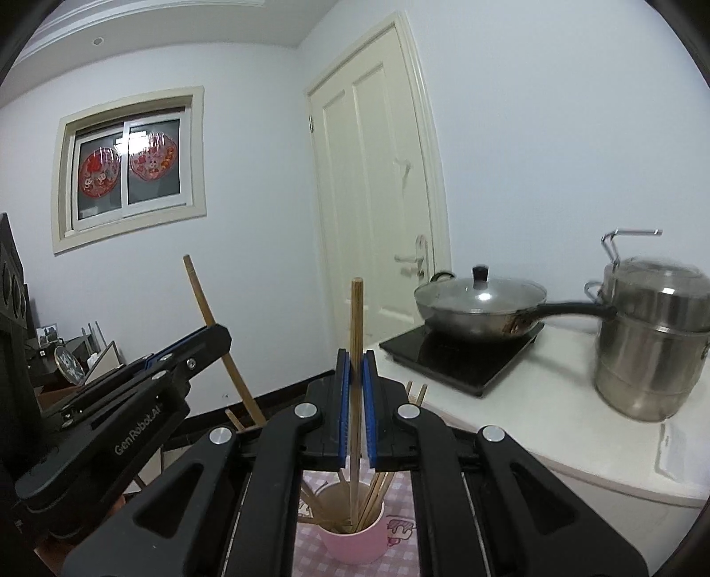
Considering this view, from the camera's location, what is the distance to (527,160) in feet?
1.983

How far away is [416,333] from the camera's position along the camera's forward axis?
0.661 m

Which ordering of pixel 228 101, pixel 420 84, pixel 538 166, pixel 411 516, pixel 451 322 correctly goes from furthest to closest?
pixel 228 101 → pixel 420 84 → pixel 538 166 → pixel 451 322 → pixel 411 516

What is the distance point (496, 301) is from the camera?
53.3 centimetres

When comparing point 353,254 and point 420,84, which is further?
point 353,254

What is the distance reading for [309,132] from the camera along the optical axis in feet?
5.057

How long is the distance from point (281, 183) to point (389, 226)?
0.815 m

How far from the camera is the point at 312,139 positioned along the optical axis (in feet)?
5.034

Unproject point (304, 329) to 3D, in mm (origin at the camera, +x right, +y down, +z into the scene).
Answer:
(-324, 261, 1772)

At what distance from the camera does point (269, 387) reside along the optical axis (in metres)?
1.678

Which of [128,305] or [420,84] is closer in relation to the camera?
[420,84]

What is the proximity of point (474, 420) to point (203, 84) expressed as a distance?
6.695ft

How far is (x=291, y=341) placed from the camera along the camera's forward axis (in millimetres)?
1732

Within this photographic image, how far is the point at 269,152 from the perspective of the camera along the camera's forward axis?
1.491 metres

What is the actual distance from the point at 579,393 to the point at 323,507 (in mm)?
471

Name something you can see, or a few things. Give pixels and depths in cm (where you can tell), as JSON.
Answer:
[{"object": "lidded wok", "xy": [479, 306]}, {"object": "steel steamer pot", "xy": [648, 346]}, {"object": "white counter", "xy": [555, 413], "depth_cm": 33.2}]

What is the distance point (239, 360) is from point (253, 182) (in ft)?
3.550

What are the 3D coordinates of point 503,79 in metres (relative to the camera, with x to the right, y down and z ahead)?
(0.458, -0.642, 0.556)
